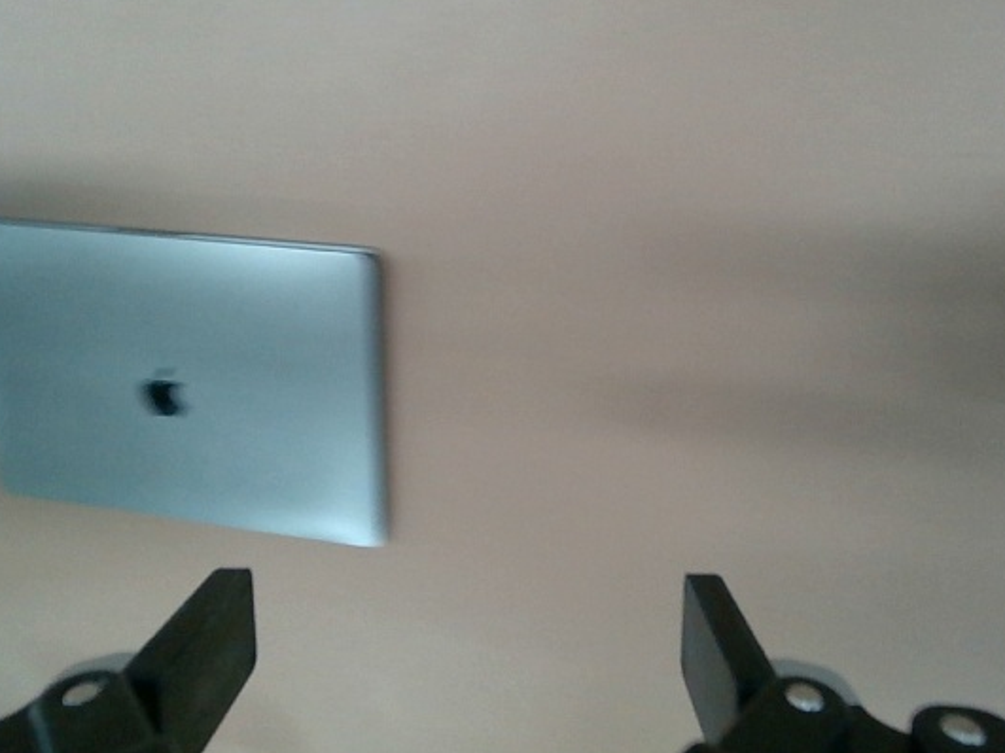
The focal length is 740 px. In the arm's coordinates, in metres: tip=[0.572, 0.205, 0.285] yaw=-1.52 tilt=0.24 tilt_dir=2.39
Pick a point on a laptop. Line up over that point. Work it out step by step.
Laptop: pixel (178, 377)
Spot straight below the gripper: (583, 288)
Error right in the image ~ -0.271 m
Error up in the image ~ -0.066 m
Image right, in the arm's axes = (cos(yaw), sin(yaw)) = (cos(-1.52), sin(-1.52)) = (0.051, -0.999)
Image up, in the arm's axes = (-sin(yaw), cos(yaw)) = (0.999, 0.051)
Move = error right * image right + error up * image up = -0.271 * (0.051, -0.999) + (-0.066) * (0.999, 0.051) = (-0.080, 0.267) m
New position = tip + move = (0.572, 0.205) + (-0.080, 0.267) = (0.492, 0.472) m
Distance to move = sqrt((-0.080)**2 + 0.267**2) = 0.279 m
Lined up already (within 0.02 m)? 0.279 >= 0.02, so no
